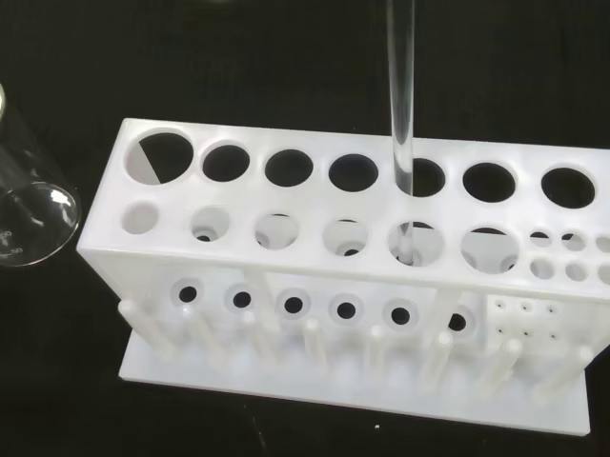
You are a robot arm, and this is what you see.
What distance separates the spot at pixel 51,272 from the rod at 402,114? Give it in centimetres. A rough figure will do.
23 cm.
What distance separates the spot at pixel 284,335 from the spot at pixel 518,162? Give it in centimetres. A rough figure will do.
14 cm.
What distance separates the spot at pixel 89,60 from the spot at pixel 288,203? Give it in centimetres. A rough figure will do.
25 cm.
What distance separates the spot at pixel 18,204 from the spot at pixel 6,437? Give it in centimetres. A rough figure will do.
12 cm.
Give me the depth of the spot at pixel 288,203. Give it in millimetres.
245 mm.
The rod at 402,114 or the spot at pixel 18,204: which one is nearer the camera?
The rod at 402,114.
